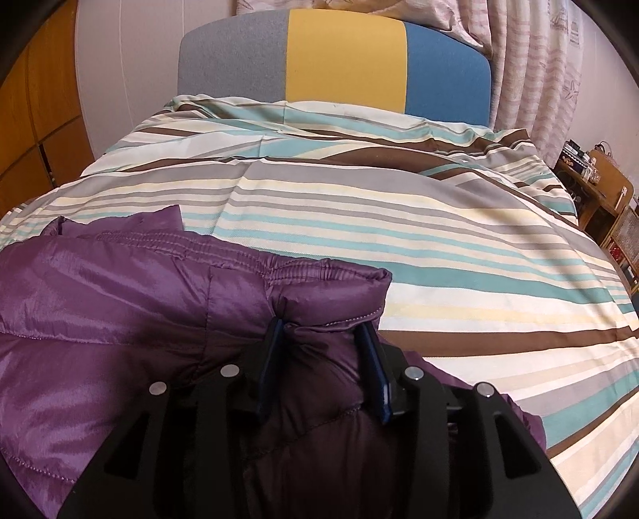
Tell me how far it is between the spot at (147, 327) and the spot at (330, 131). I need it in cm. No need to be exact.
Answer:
I get 64 cm.
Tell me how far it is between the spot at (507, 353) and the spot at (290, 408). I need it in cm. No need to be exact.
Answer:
I get 13 cm.
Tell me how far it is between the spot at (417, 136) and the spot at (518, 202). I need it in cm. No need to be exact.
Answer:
I get 54 cm.
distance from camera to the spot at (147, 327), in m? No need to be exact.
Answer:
0.10 m.
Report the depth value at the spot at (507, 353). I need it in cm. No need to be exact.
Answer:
I'd estimate 11 cm.
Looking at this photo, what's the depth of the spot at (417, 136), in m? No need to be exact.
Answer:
About 0.61 m.
